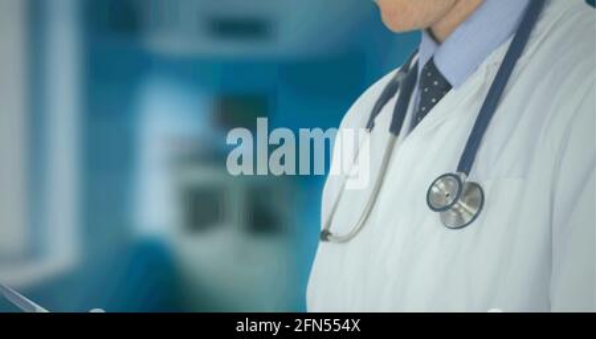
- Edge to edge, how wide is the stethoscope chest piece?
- About 0.048 m
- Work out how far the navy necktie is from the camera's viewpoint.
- About 1.091 m
